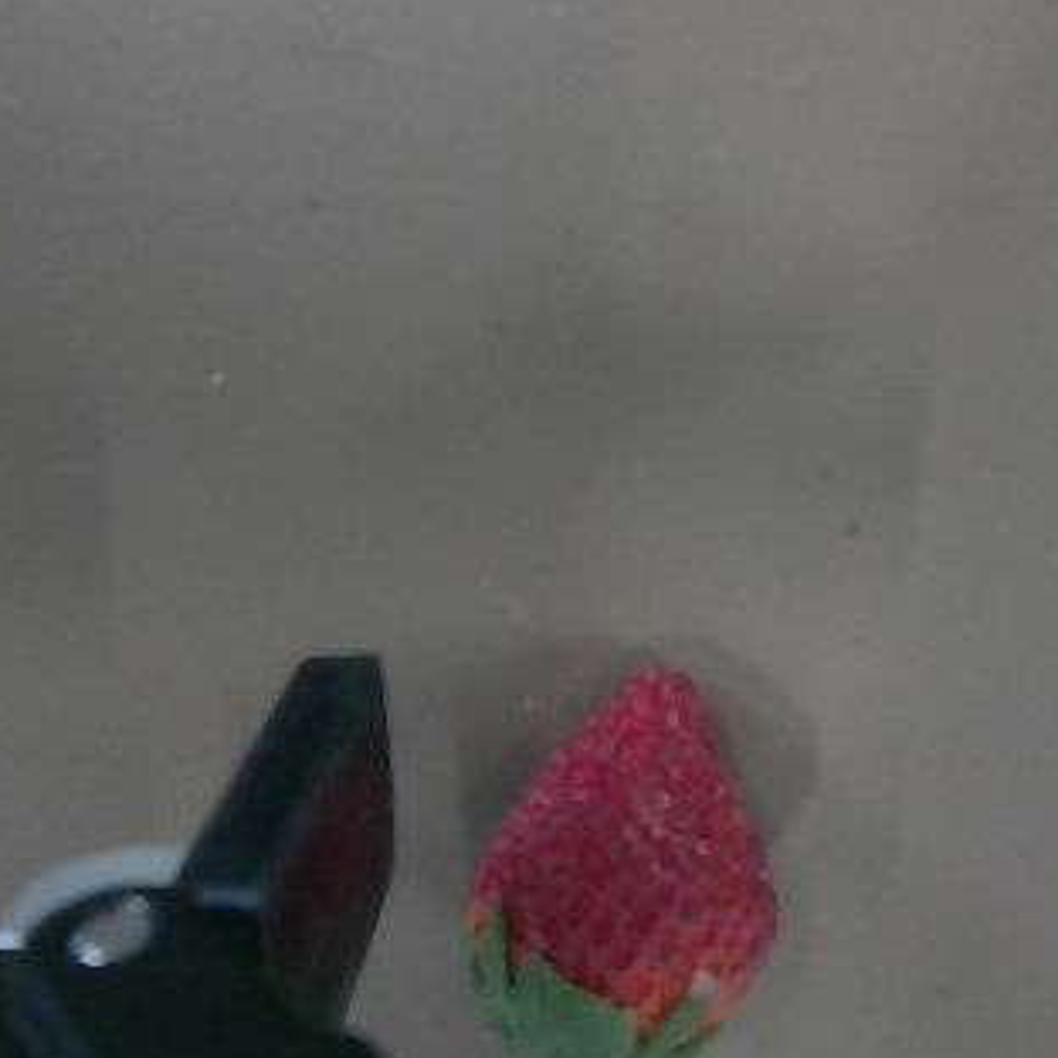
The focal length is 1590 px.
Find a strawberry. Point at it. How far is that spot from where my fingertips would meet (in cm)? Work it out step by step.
Where the fingertips would meet: pixel (860, 695), depth ≈ 15.9 cm
Strawberry: pixel (625, 907), depth ≈ 15.4 cm
Ahead = object depth − fingertip depth = 15.4 − 15.9 = -0.5 cm
Right of the fingertips ≈ -2.3 cm
Down from the fingertips ≈ 1.9 cm
Straight-line distance = √(ahead² + right² + down²) = √((-0.5)² + (-2.3)² + 1.9²) = 3.0 cm
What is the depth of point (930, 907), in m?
0.188
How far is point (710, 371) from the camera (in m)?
0.160
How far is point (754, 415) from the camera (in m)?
0.162
